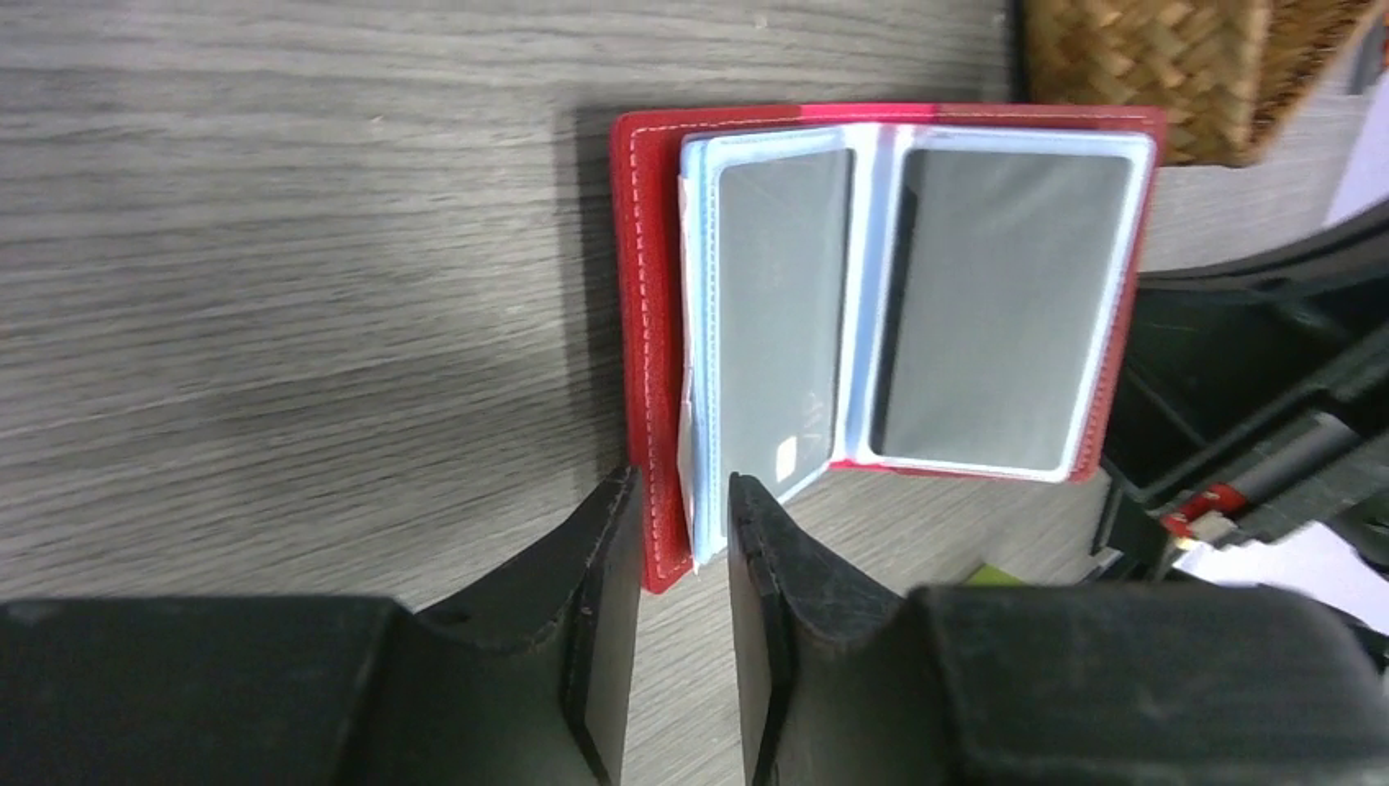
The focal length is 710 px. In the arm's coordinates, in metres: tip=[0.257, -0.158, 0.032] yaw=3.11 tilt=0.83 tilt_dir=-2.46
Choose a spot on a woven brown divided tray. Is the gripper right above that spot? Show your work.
Woven brown divided tray: pixel (1222, 61)
Where the gripper would land: (622, 448)
Error right in the image ≈ 0.145 m
Error up in the image ≈ 0.087 m
Image right, in the arm's axes = (cos(yaw), sin(yaw)) = (cos(3.11), sin(3.11)) = (-1.000, 0.032)
Image up, in the arm's axes = (-sin(yaw), cos(yaw)) = (-0.032, -1.000)
Move = error right × image right + error up × image up = 0.145 × (-1.000, 0.032) + 0.087 × (-0.032, -1.000) = (-0.148, -0.082) m
Goal = tip + move = (0.257, -0.158) + (-0.148, -0.082) = (0.109, -0.240) m
Length of the move = √((-0.148)² + (-0.082)²) = 0.169 m
Lined up (within 0.02 m)? 0.169 ≥ 0.02, so no
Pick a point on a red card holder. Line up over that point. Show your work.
Red card holder: pixel (649, 131)
Where the gripper would land: (622, 448)
Error right in the image ≈ -0.001 m
Error up in the image ≈ 0.069 m
Image right, in the arm's axes = (cos(yaw), sin(yaw)) = (cos(3.11), sin(3.11)) = (-1.000, 0.032)
Image up, in the arm's axes = (-sin(yaw), cos(yaw)) = (-0.032, -1.000)
Move = error right × image right + error up × image up = -0.001 × (-1.000, 0.032) + 0.069 × (-0.032, -1.000) = (-0.001, -0.069) m
Goal = tip + move = (0.257, -0.158) + (-0.001, -0.069) = (0.256, -0.227) m
Length of the move = √((-0.001)² + (-0.069)²) = 0.069 m
Lined up before moving (within 0.02 m)? 0.069 ≥ 0.02, so no
